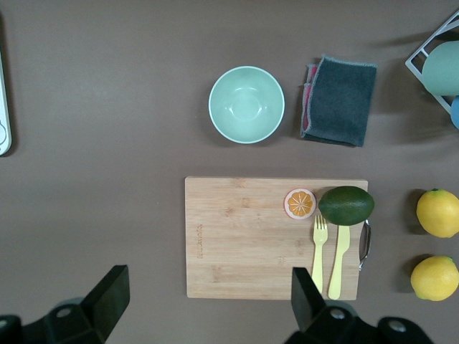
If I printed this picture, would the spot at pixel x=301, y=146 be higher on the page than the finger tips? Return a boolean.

True

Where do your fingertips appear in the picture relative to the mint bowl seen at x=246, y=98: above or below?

Below

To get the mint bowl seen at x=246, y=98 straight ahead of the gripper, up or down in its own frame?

Up

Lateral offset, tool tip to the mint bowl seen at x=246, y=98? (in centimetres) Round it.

4 cm right

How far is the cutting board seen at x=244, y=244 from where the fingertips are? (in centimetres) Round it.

~36 cm

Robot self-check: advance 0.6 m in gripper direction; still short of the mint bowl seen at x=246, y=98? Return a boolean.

False

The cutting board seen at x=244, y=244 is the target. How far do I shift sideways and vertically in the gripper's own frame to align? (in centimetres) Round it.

4 cm right / 11 cm down

